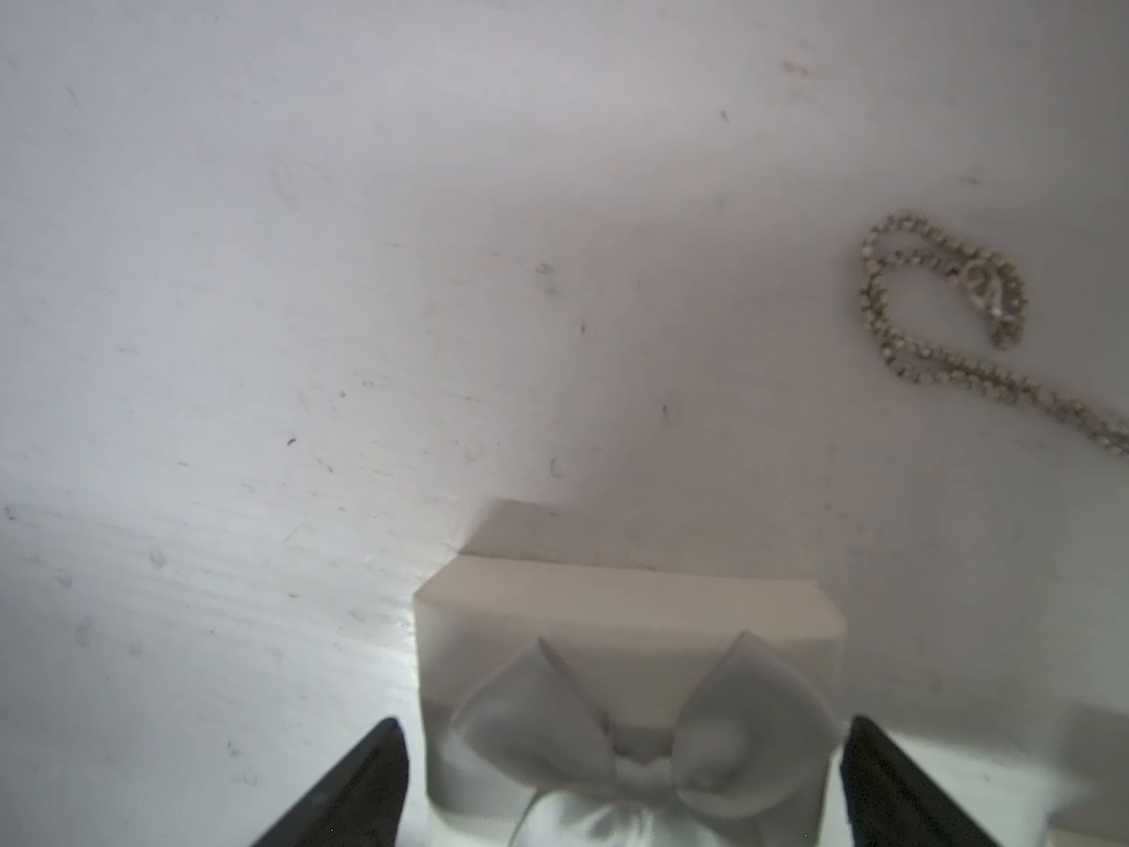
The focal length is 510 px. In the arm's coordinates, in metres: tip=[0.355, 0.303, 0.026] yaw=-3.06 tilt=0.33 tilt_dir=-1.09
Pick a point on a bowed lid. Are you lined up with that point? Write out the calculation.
Bowed lid: pixel (627, 605)
Where the gripper would land: (628, 744)
Gap right in the image ≈ -0.001 m
Gap up in the image ≈ 0.025 m
Image right, in the arm's axes = (cos(yaw), sin(yaw)) = (cos(-3.06), sin(-3.06)) = (-0.997, -0.082)
Image up, in the arm's axes = (-sin(yaw), cos(yaw)) = (0.082, -0.997)
Move = gap right × image right + gap up × image up = -0.001 × (-0.997, -0.082) + 0.025 × (0.082, -0.997) = (0.003, -0.025) m
Target = tip + move = (0.355, 0.303) + (0.003, -0.025) = (0.358, 0.278) m
Length of the move = √(0.003² + (-0.025)²) = 0.025 m
Lined up (within 0.02 m)? 0.025 ≥ 0.02, so no
